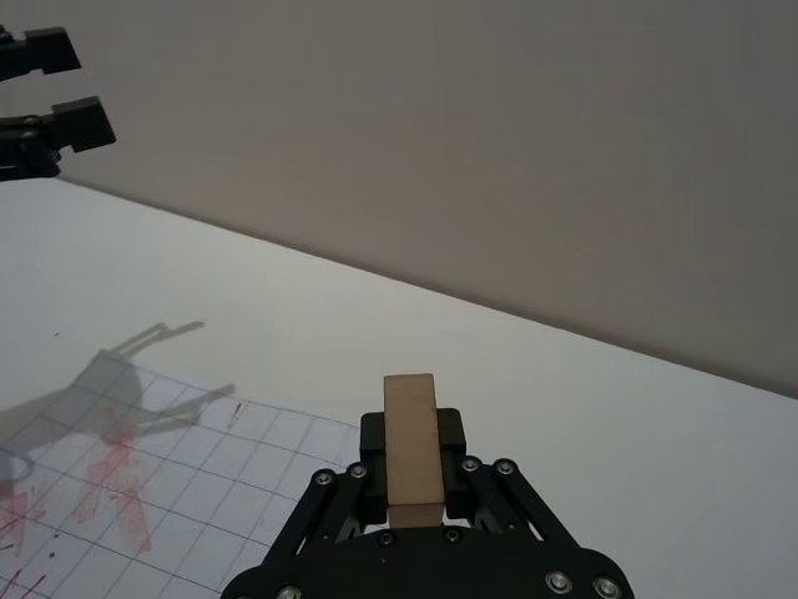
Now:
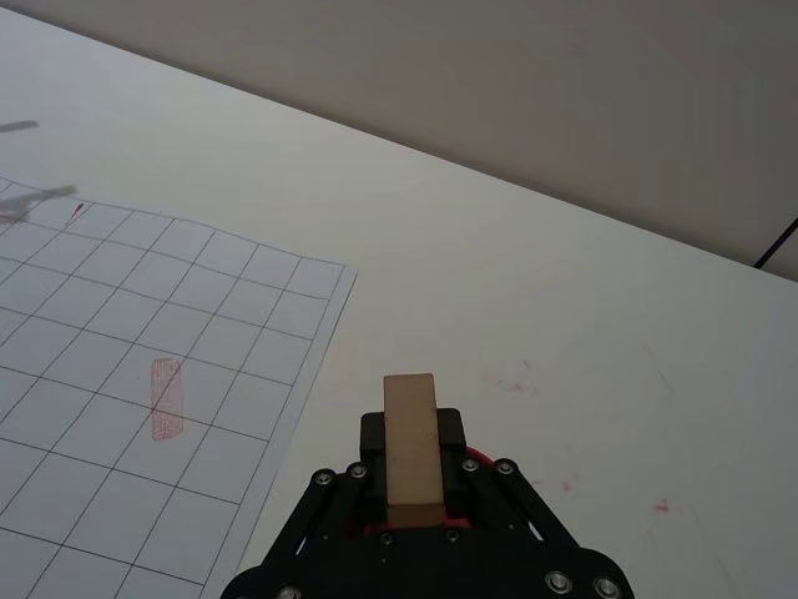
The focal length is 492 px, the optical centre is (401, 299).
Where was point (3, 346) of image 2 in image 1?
[179, 549]
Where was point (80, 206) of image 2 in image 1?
[236, 405]
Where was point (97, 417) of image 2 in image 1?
out of view
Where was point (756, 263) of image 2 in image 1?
out of view
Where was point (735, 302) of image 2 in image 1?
out of view
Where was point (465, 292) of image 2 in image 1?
[584, 488]
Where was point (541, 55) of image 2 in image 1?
[641, 242]
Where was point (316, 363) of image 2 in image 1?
hidden
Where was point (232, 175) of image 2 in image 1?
[359, 366]
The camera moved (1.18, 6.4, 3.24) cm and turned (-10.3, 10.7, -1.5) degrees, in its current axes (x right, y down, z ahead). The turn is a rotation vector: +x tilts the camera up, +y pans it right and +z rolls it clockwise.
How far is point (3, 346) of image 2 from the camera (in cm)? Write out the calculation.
In image 1: (179, 549)
Lens distortion: small
Without the rotation = (179, 549) rotated by (10.3, -10.7, 1.5) degrees = (73, 459)
Parallax in y = 459 - 346 = 113 px
Pixels from centre = 459 - 299 = 160 px
Depth = (focal length * move down - pixels from centre * move ahead) / parallax = (492 * 6.4 - 160 * 3.24) / 113 = (3148.8 - 518.4) / 113 = 2630.4 / 113 = 23.3 cm
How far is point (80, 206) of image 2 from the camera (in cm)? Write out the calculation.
In image 1: (236, 405)
Lens distortion: small
Without the rotation = (236, 405) rotated by (10.3, -10.7, 1.5) degrees = (129, 314)
Parallax in y = 314 - 206 = 108 px
Pixels from centre = 314 - 299 = 15 px
Depth = (focal length * move down - pixels from centre * move ahead) / parallax = (492 * 6.4 - 15 * 3.24) / 108 = (3148.8 - 48.6) / 108 = 3100.2 / 108 = 28.7 cm
